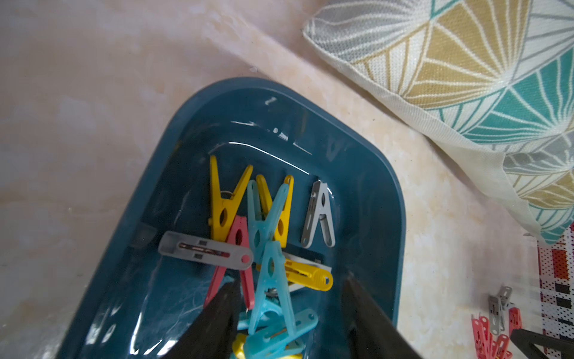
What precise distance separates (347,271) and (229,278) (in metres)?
0.098

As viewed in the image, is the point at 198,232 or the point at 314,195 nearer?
the point at 198,232

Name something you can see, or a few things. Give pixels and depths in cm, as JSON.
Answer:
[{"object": "teal clothespin", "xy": [274, 270], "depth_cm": 13.5}, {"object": "storage box", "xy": [236, 92], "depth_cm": 10.0}]

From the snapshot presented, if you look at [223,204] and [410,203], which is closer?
[223,204]

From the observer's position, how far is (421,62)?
127 mm

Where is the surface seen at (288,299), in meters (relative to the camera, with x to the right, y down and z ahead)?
(-0.001, 0.074, 0.130)

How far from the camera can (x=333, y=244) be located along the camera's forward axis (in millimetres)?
183

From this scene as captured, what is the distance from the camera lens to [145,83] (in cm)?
13.6

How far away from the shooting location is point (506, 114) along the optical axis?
157mm

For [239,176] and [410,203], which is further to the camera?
[410,203]

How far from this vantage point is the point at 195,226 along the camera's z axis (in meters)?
0.136

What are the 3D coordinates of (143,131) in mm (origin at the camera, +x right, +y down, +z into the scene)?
(-97, -28, 132)

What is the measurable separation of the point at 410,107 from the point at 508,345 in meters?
0.499

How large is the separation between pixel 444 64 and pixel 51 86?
9.32 inches

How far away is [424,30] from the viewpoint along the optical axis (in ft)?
0.379

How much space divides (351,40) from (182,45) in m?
0.122

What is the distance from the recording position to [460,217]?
332 millimetres

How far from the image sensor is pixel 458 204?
33.2 cm
